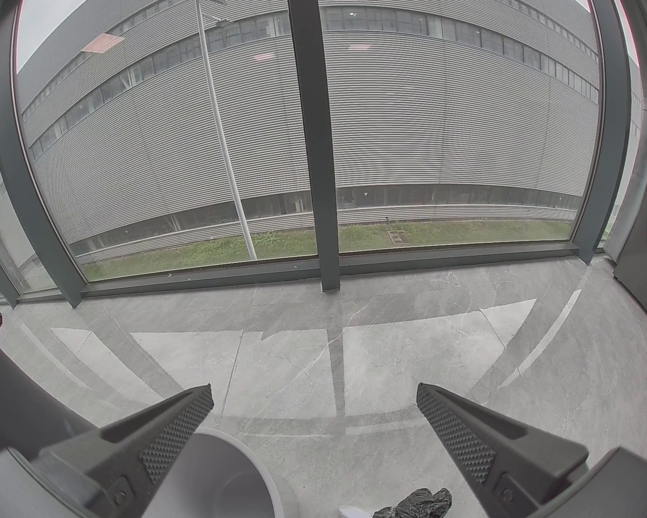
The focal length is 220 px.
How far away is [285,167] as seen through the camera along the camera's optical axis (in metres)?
0.709

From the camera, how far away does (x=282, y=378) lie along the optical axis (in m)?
0.520

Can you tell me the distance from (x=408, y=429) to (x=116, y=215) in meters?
1.276

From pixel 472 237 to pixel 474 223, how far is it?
0.067m

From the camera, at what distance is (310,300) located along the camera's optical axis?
770 mm

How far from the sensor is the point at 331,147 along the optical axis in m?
0.549

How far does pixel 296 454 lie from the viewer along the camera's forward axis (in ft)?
1.180

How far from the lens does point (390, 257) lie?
862 millimetres

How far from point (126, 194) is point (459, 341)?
4.272ft

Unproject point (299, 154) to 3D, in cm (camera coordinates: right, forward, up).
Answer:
(-7.6, 69.0, 34.4)

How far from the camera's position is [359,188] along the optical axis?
74.5 cm

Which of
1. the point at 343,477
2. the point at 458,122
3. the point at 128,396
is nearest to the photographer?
the point at 343,477

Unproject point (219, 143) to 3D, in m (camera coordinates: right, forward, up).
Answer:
(-0.334, 0.638, 0.384)

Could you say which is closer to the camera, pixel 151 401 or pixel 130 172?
pixel 151 401

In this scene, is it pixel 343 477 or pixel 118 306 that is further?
pixel 118 306

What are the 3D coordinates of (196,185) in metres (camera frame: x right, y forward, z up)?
(-0.451, 0.705, 0.273)

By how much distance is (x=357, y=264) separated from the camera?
2.771ft

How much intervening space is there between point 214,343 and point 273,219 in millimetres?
484

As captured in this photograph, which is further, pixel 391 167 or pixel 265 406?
pixel 391 167

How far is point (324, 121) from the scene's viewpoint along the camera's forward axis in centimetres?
51.0

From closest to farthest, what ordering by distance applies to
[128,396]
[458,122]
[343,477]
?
1. [343,477]
2. [128,396]
3. [458,122]

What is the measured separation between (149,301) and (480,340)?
1289 mm

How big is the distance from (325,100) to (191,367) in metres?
0.820
